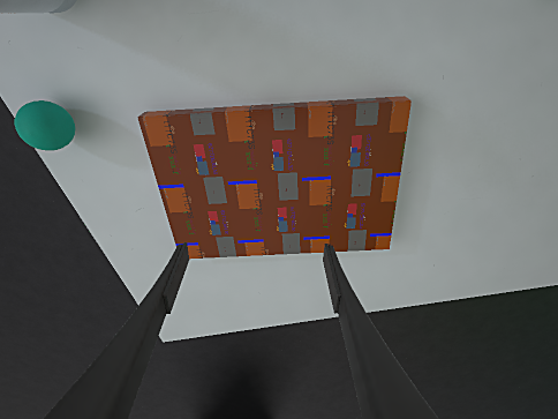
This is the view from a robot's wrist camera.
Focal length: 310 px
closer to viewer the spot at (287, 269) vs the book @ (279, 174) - The book @ (279, 174)
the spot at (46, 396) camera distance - 211 cm
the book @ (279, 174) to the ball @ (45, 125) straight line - 18 cm
